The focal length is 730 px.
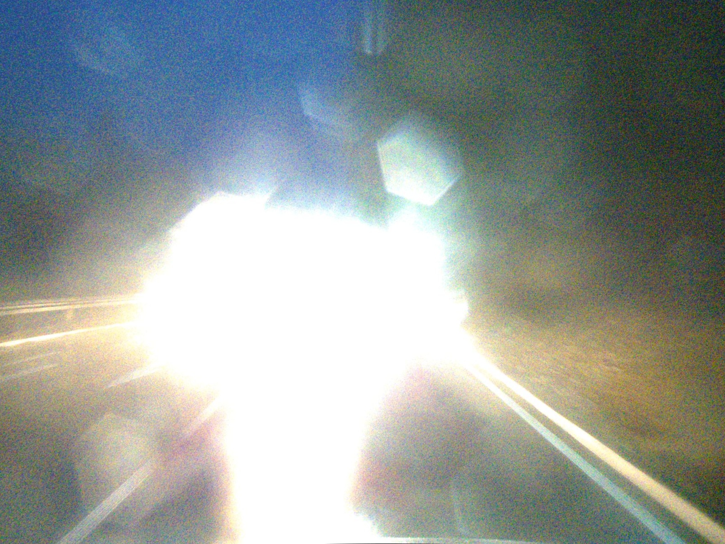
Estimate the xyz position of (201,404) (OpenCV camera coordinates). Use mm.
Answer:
(-1788, 1406, 8222)

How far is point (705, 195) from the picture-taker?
466 inches

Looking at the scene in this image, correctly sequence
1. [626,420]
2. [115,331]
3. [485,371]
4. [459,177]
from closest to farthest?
[626,420]
[485,371]
[115,331]
[459,177]

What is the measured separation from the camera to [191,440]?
22.6ft

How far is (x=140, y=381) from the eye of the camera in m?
10.9

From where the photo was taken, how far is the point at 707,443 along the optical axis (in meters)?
6.18

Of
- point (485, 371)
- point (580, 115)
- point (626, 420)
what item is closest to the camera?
point (626, 420)

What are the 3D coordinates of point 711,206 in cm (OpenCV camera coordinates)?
(569, -102, 1176)

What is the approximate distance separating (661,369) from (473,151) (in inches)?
997

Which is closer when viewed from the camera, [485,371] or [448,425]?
[448,425]

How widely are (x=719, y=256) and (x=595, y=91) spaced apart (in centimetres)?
764

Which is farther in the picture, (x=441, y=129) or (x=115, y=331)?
(x=441, y=129)

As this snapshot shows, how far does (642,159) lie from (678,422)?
11.6 m

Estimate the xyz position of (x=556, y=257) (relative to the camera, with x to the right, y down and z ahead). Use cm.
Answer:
(495, -36, 1854)

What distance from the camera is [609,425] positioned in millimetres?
6993

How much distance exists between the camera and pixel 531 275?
60.4 ft

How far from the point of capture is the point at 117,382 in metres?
10.3

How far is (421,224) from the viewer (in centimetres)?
5774

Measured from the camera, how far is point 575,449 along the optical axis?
6.50 metres

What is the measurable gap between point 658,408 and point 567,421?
1010 mm

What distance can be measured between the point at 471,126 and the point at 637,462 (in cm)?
2679

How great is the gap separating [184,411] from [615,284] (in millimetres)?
8660
